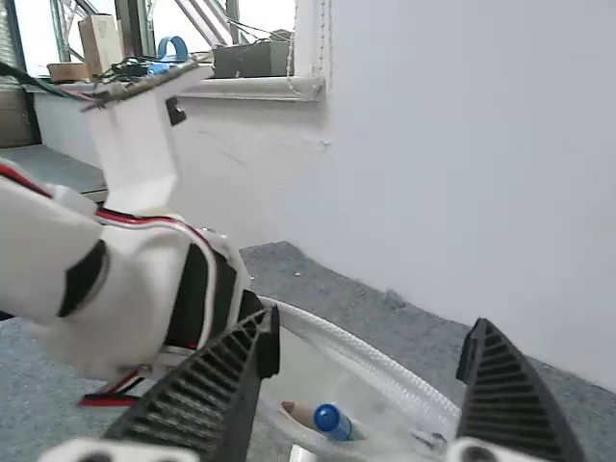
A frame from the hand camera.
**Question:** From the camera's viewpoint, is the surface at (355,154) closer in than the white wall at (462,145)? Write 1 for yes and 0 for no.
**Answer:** 0

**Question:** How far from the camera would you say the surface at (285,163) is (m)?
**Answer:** Roughly 0.809 meters from the viewpoint.

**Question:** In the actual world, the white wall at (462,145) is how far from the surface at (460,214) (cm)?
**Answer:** The distance is about 8.7 centimeters.

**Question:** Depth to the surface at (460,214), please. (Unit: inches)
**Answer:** Close to 22.0 inches.

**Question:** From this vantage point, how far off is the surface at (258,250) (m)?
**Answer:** 0.827 meters from the camera.

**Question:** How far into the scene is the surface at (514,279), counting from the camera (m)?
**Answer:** I'd say 0.531 meters.

